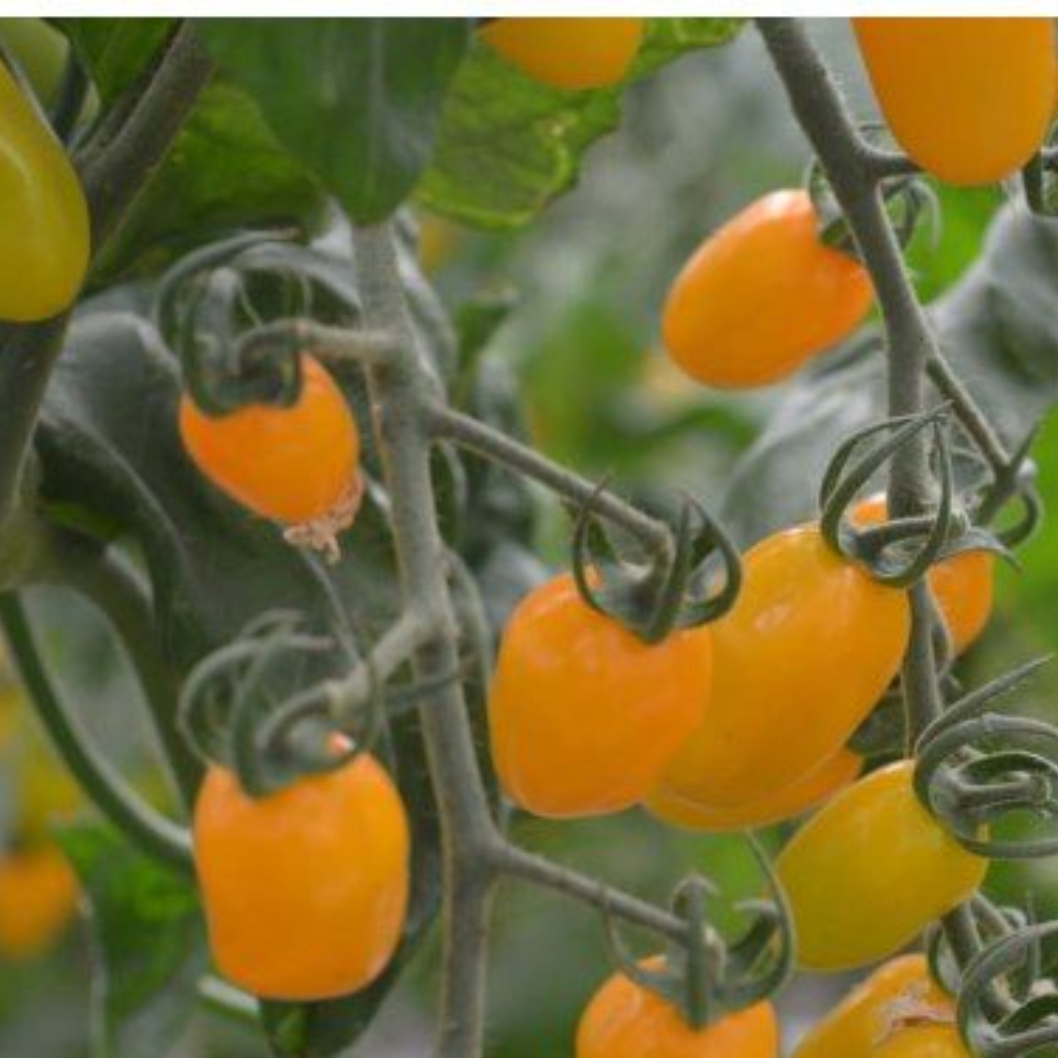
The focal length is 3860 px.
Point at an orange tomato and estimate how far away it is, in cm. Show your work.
Pixel: (789, 671)
Opposite edges: (713, 806), (851, 564)
Size in the image = √((851 − 713)² + (806 − 564)²) = 279 px
Physical size ≈ 3.2 cm
Depth = focal length × physical size ÷ size in the image = 3860 × 3.2 ÷ 279 = 44.3 cm
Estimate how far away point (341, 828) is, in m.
0.405
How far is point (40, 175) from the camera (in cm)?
46.1
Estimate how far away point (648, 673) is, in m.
0.424
